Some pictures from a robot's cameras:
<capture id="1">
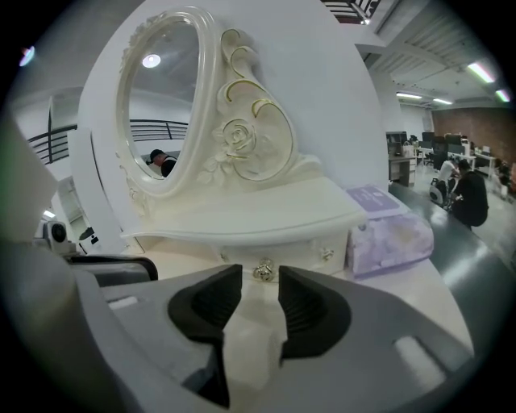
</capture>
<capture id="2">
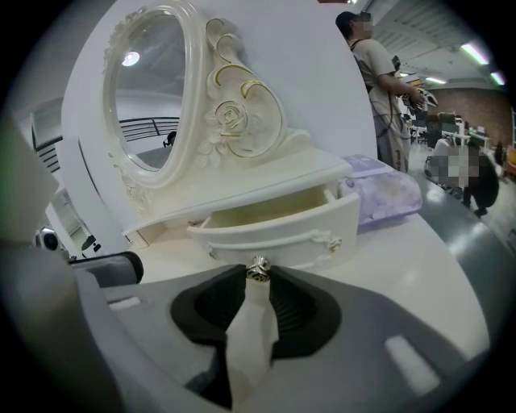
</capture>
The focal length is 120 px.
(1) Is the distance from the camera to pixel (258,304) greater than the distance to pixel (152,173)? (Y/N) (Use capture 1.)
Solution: N
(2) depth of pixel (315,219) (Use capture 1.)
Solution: The depth is 8.7 cm.
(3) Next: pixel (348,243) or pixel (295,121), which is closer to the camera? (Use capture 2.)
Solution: Should be pixel (348,243).
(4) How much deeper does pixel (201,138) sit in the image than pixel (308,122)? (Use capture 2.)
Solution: Pixel (201,138) is 2.9 cm farther back.
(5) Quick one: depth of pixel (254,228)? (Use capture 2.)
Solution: 10.2 cm, roughly.
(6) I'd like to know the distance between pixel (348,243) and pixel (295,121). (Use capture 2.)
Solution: About 21.6 cm apart.
